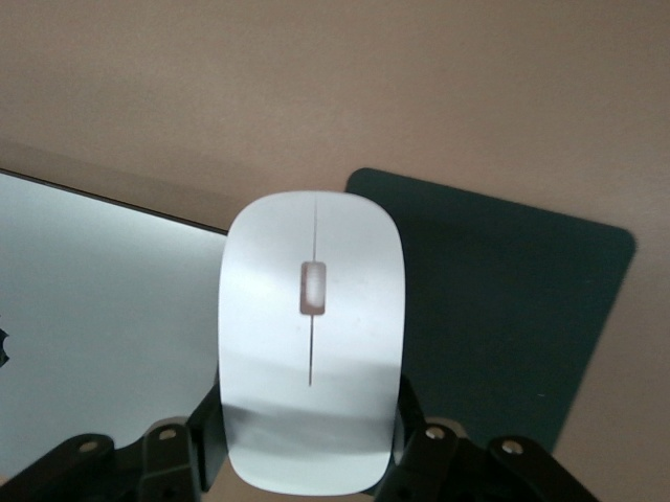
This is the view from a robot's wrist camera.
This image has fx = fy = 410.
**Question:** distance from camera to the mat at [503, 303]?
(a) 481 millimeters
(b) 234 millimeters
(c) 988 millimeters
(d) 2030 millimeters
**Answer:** b

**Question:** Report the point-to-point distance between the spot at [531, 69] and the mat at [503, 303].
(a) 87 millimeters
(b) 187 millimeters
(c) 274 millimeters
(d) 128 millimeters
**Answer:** d

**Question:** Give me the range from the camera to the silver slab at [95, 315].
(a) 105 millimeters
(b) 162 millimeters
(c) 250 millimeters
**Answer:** c

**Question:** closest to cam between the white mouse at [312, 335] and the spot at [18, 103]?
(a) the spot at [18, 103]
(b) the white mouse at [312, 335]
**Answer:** b

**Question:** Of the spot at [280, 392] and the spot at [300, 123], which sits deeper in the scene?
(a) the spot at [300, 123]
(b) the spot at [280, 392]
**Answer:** a

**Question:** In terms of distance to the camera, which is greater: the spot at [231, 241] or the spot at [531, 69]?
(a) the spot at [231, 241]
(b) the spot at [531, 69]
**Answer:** b

